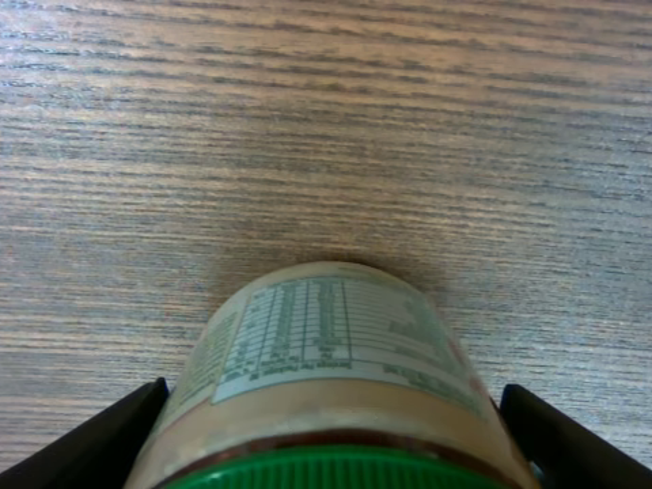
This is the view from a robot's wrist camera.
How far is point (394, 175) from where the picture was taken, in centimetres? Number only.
10.1
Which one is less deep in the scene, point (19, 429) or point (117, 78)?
point (117, 78)
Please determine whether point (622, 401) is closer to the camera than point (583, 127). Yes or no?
no
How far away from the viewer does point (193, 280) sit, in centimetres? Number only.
10.9
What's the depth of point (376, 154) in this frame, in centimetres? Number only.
9.9
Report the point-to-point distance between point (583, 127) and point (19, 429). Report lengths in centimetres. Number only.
16.5
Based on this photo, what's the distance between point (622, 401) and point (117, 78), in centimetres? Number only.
15.3
